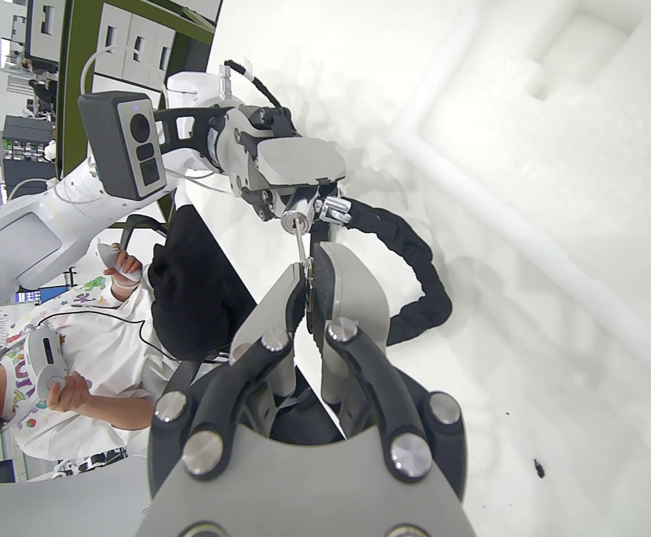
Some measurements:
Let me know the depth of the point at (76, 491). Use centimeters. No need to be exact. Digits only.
28

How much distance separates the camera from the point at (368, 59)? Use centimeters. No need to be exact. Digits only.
26

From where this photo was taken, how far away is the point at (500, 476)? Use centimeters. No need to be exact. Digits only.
22

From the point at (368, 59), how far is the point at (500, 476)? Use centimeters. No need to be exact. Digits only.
40

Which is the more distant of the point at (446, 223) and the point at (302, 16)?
point at (302, 16)

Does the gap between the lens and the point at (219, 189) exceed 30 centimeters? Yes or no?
yes

